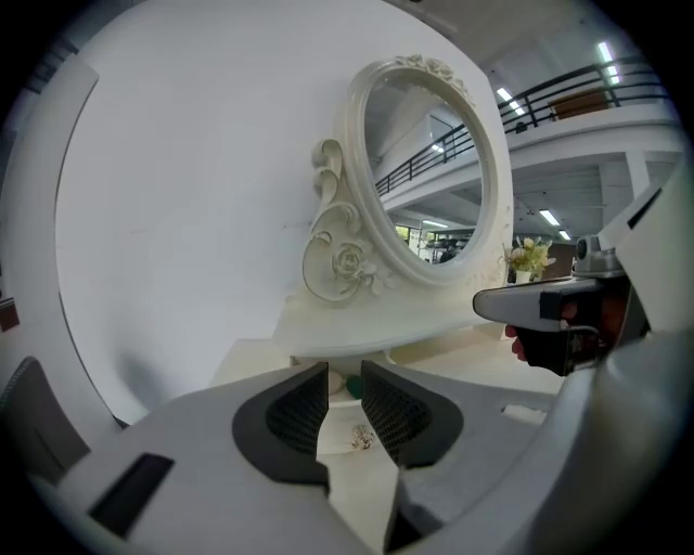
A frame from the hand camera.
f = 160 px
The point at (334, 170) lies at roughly 26.4cm from the camera.
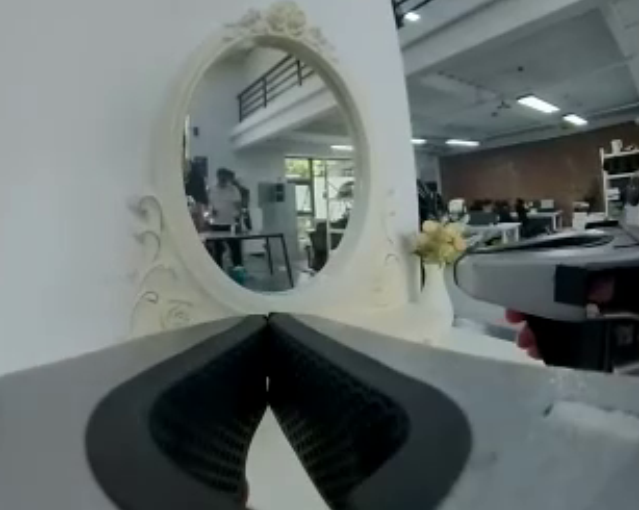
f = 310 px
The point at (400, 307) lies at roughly 88.1cm from the camera.
